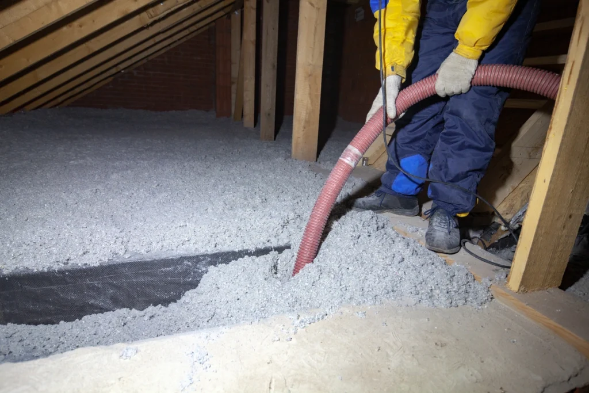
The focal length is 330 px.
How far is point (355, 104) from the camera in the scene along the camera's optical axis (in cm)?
522

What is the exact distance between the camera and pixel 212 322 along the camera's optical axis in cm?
93

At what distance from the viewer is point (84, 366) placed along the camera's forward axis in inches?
28.1

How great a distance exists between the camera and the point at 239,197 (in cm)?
161

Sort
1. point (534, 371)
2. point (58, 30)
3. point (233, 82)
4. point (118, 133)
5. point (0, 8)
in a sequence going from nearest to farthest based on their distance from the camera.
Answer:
point (534, 371), point (0, 8), point (58, 30), point (118, 133), point (233, 82)

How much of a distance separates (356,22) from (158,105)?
3480 millimetres

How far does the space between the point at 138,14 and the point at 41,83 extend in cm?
134

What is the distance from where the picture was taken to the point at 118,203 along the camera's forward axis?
58.8 inches

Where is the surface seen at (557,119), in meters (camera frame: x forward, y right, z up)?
(0.87, 0.69, 0.20)

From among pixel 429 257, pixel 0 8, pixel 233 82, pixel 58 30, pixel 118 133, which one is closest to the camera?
pixel 429 257

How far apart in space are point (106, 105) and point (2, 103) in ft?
6.80

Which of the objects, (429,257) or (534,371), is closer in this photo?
(534,371)

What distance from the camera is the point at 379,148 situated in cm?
227

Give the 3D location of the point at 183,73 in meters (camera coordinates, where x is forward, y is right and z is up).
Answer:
(5.48, -1.83, 2.04)

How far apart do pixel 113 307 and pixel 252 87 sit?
3.00m

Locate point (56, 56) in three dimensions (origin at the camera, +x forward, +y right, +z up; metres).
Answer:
(2.70, -1.95, 1.15)

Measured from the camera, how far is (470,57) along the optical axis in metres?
1.07

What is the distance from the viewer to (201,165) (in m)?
2.13

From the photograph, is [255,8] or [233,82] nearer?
[255,8]

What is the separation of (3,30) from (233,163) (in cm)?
136

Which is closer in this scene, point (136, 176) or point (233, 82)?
point (136, 176)

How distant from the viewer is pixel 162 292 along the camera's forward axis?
116 cm

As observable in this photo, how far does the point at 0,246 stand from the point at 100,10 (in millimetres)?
1821
